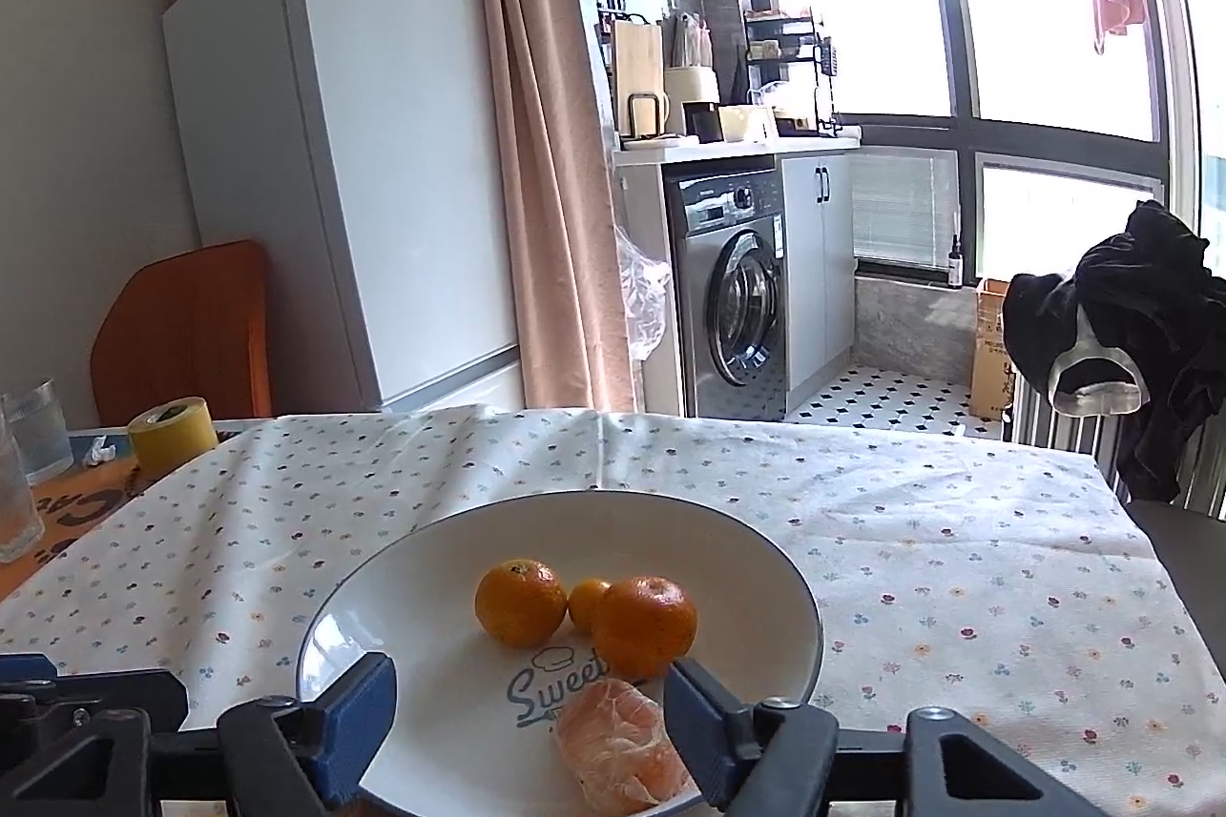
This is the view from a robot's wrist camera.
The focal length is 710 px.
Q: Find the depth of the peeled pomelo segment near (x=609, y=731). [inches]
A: 9.1 in.
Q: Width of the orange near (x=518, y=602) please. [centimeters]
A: 3.9 cm.
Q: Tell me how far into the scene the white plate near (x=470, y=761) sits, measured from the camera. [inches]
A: 10.2 in.
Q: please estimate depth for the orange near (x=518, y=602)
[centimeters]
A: 30.1 cm.
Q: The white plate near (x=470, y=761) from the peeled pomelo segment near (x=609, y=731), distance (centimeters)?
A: 6.0 cm.
